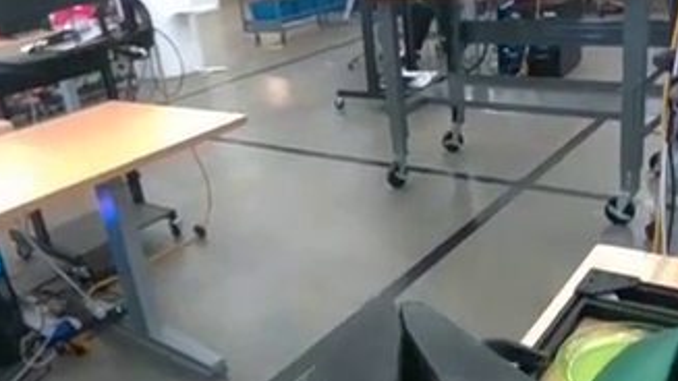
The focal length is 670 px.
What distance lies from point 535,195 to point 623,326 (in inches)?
96.07

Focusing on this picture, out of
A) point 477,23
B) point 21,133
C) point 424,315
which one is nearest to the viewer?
point 424,315

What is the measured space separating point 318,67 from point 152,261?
10.877 ft

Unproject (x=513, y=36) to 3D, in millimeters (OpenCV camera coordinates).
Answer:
(891, -788, 3464)

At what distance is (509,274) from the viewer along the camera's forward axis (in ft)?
8.31

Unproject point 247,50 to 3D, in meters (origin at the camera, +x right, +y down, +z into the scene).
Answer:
(-0.878, -1.341, 6.511)

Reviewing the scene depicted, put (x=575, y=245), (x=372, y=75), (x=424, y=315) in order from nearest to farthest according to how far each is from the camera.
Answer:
(x=424, y=315) → (x=575, y=245) → (x=372, y=75)

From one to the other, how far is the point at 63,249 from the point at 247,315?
989mm

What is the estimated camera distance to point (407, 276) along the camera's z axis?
261.3 centimetres

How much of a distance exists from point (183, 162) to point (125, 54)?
4.564 ft

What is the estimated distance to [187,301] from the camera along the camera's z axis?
8.612ft

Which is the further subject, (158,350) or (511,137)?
(511,137)

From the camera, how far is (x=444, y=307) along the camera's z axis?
2379mm

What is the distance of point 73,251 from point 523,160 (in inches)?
88.80

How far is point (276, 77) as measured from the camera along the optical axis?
18.894 ft

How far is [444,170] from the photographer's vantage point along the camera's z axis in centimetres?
355.0

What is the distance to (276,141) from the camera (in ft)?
14.16

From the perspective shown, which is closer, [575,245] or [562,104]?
[575,245]

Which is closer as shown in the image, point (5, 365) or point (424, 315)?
point (424, 315)

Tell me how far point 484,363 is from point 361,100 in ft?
16.12

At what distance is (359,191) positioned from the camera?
11.241 feet

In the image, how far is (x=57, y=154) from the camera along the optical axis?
1918 mm

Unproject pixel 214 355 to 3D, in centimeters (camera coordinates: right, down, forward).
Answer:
(-40.9, 54.3, 219.1)
